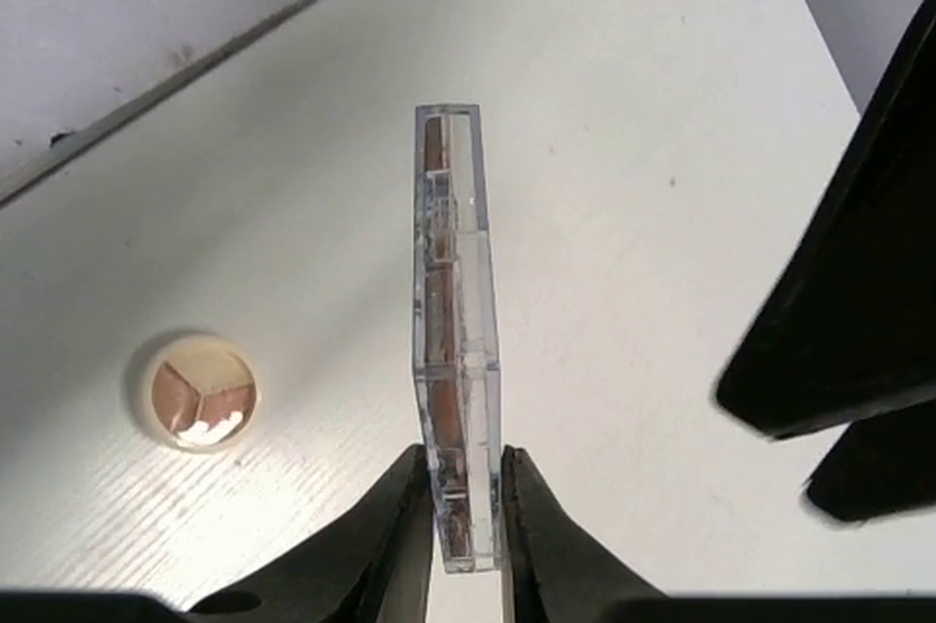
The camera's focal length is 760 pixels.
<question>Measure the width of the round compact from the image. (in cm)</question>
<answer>4.5 cm</answer>
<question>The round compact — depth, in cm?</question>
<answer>30.9 cm</answer>
